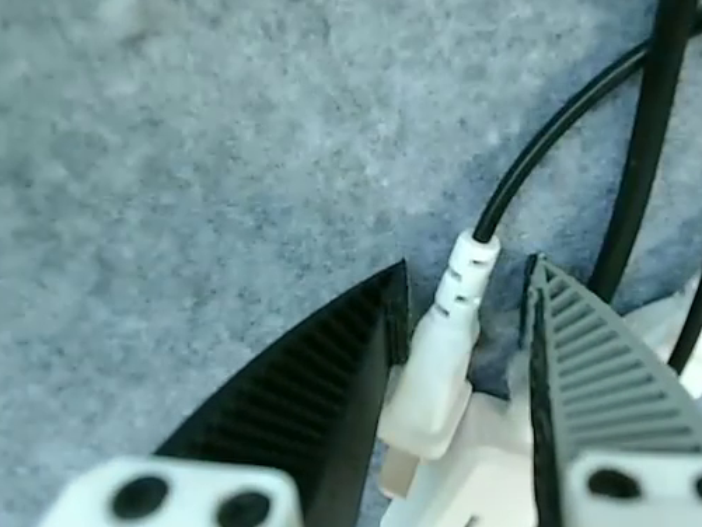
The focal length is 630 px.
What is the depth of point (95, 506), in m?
0.069
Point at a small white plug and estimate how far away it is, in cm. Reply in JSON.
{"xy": [422, 412], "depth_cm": 11.1}
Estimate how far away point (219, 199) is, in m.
0.114
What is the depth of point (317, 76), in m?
0.104
